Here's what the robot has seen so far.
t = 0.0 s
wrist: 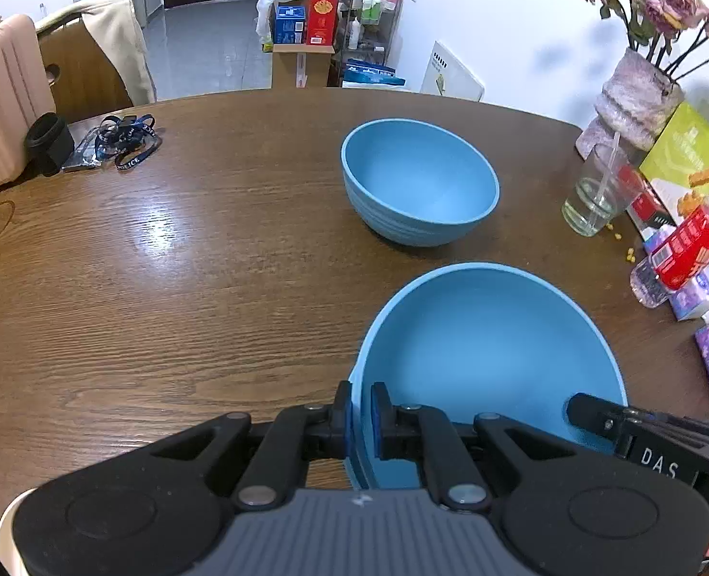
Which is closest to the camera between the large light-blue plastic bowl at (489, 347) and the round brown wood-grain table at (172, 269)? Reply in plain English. That's the large light-blue plastic bowl.
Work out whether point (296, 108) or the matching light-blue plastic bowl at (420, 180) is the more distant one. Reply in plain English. That's point (296, 108).
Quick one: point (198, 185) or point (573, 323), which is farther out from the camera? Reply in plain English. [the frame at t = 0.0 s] Point (198, 185) is deeper.
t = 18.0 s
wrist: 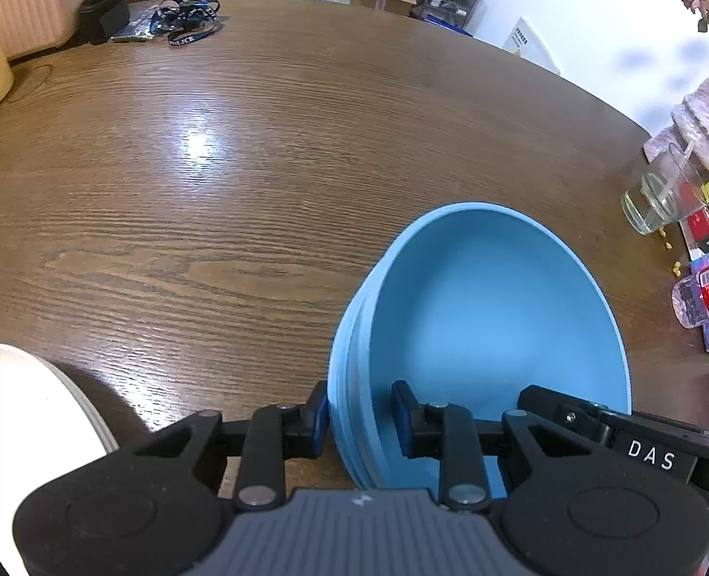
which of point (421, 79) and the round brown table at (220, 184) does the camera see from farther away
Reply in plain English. Point (421, 79) is more distant.
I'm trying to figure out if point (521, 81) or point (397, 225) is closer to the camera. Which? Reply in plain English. Point (397, 225) is the nearer one.
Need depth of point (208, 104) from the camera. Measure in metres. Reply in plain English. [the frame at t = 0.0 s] It's roughly 0.448 m from the lens.
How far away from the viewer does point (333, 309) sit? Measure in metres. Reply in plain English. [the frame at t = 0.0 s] Close to 0.302 m.
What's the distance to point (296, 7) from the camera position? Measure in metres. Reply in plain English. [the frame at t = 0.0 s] 1.464 m.
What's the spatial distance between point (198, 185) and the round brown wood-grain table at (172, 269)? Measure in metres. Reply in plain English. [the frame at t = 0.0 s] Around 0.113 m.
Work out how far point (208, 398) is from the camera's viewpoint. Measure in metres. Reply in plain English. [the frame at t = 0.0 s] Somewhere near 0.247 m.
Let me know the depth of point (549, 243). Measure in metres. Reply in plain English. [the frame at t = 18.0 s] Approximately 0.161 m.
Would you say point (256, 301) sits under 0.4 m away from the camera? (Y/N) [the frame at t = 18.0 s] Y
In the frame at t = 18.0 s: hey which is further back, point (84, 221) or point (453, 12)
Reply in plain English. That would be point (453, 12).
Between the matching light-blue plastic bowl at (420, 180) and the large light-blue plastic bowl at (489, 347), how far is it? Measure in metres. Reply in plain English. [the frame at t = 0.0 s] They're about 0.235 m apart.
